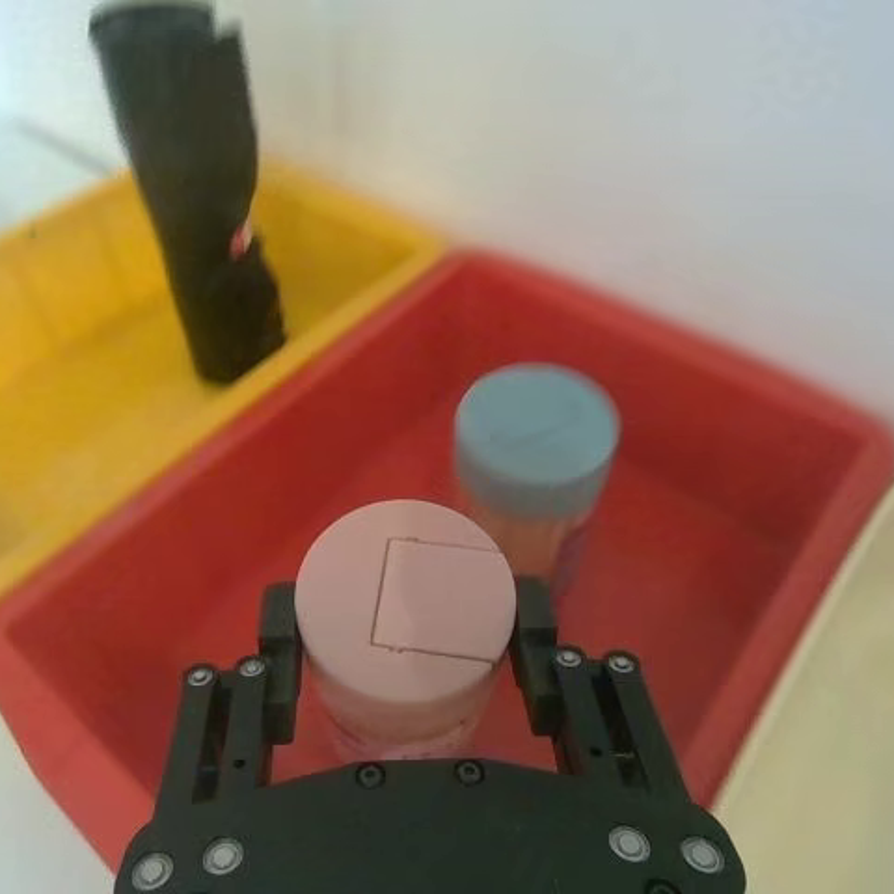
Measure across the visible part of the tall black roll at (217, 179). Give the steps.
Physical size: about 4.7 cm
Endpoints: (143, 202), (258, 167)
Apparent size = sqrt((258 - 143)^2 + (202 - 167)^2) = 120 px
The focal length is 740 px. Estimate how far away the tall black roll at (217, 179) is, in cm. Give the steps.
Depth = focal length * physical size / apparent size = 740 * 4.7 / 120 = 29.0 cm
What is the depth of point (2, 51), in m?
0.523
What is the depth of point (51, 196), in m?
0.480
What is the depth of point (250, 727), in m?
0.131
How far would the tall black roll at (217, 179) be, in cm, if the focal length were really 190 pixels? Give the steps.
Depth = focal length * physical size / apparent size = 190 * 4.7 / 120 = 7.4 cm
